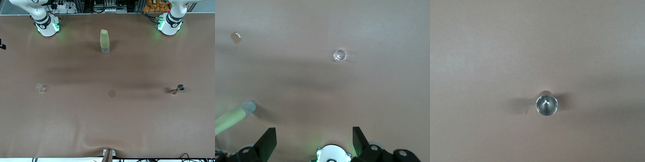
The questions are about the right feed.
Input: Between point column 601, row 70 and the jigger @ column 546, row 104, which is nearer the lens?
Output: The jigger @ column 546, row 104
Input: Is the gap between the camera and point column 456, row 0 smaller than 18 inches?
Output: No
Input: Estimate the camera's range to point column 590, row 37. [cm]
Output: 61.2 centimetres
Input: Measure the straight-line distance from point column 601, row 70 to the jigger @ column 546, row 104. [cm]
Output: 19.7 centimetres
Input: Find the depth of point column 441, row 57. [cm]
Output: 61.5 centimetres
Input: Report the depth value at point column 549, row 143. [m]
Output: 0.631 metres
